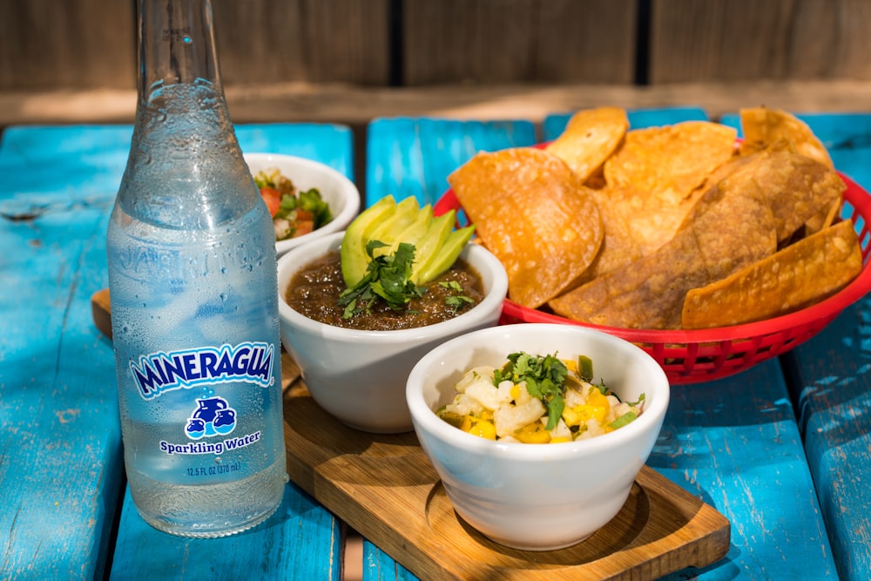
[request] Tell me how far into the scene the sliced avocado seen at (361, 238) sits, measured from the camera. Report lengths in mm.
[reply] 742 mm.
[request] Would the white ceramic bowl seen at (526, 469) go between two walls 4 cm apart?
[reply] No
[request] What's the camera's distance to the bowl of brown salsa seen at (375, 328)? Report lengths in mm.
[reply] The depth is 701 mm.
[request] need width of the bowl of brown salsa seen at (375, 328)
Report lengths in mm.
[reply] About 93 mm, judging by the image.
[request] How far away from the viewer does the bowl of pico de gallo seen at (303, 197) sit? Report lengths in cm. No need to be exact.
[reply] 85 cm from the camera.
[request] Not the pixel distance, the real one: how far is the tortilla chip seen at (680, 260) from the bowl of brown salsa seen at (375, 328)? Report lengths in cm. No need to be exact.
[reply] Around 15 cm, point to point.
